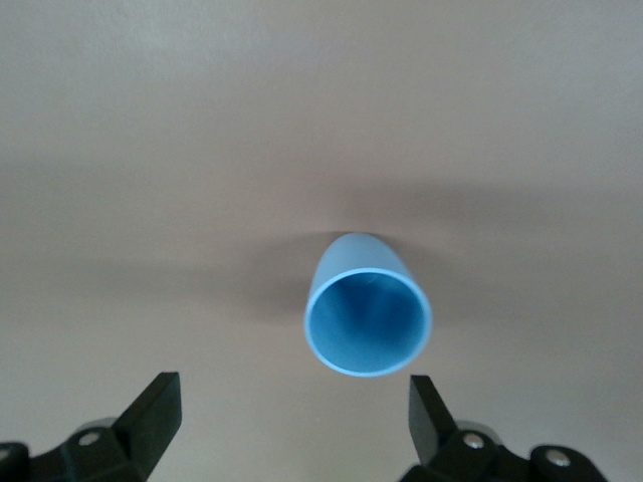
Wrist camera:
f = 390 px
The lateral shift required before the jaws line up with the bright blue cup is 4.5 centimeters right.
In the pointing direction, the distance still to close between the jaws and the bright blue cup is 13.1 centimeters.
